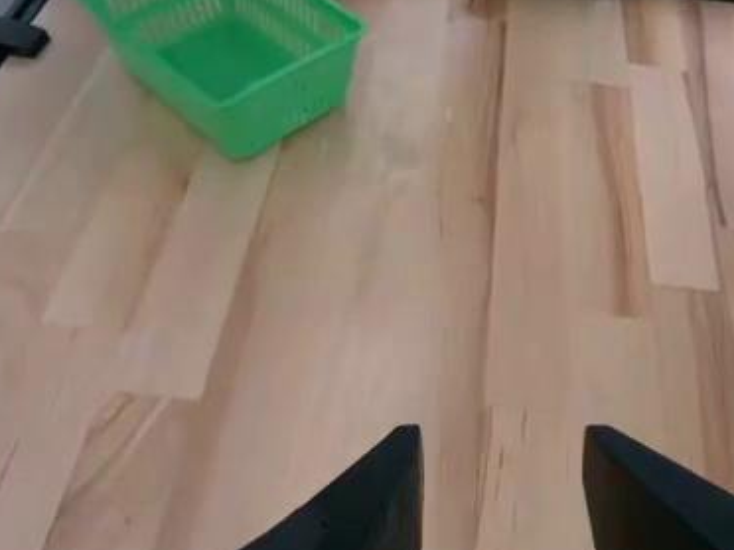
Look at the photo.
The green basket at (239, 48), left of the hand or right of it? left
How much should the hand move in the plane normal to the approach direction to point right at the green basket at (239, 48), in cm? left: 16.2 centimeters, up: 9.0 centimeters
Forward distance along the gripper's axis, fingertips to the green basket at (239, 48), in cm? 39.7 centimeters
